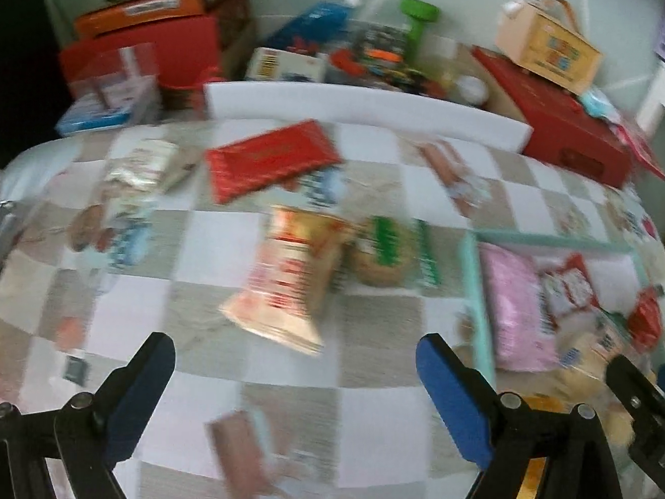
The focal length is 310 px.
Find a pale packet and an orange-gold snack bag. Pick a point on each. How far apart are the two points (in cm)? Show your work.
Pale packet: at (141, 171), depth ≈ 24.9 cm
Orange-gold snack bag: at (290, 277), depth ≈ 17.6 cm
Offset across the image ≈ 16.0 cm
Depth offset = 24.9 - 17.6 = 7.3 cm
Distance = sqrt(offset across the image^2 + depth offset^2) = sqrt(16.0^2 + 7.3^2) = 17.6 cm
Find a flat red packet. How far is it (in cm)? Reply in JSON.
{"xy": [272, 159], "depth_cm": 26.2}
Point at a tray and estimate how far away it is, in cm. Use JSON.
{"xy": [476, 287], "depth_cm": 18.5}
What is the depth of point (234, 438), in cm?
16.0
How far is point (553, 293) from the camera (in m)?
0.180
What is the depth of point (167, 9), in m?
0.312
